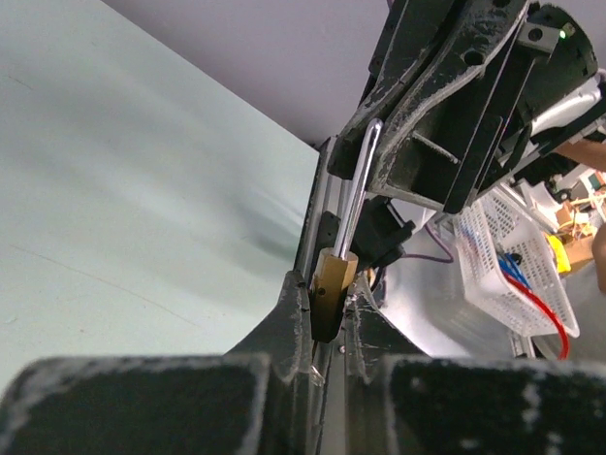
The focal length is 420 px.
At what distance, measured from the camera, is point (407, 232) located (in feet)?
1.645

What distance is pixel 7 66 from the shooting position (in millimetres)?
501

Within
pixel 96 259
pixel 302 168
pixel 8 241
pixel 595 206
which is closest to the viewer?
pixel 8 241

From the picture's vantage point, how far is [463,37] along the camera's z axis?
0.165 metres

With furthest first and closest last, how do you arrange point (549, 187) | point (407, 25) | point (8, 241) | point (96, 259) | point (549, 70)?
point (549, 187) → point (96, 259) → point (8, 241) → point (549, 70) → point (407, 25)

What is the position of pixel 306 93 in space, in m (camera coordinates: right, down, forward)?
(0.008, -0.246, 0.770)

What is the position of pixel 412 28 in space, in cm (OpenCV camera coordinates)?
(4.6, -8.4, 17.2)

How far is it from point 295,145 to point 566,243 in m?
3.546

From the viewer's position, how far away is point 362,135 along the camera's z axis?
138 millimetres

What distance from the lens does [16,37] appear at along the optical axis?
53.3 cm

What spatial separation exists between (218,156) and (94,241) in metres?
0.234

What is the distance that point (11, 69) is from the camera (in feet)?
1.649

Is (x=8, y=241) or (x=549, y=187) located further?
(x=549, y=187)

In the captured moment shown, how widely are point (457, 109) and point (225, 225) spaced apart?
420 mm

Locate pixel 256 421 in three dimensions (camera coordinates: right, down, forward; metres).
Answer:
(-0.004, 0.017, 0.036)

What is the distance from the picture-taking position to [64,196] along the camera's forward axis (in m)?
0.453

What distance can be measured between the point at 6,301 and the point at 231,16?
0.541m

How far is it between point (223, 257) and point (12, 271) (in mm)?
213

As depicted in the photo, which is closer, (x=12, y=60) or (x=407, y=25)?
(x=407, y=25)

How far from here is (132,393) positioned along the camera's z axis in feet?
0.111

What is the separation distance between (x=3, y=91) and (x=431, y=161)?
50.1 centimetres

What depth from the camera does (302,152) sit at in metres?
0.761

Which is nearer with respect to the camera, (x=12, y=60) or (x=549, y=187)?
(x=12, y=60)
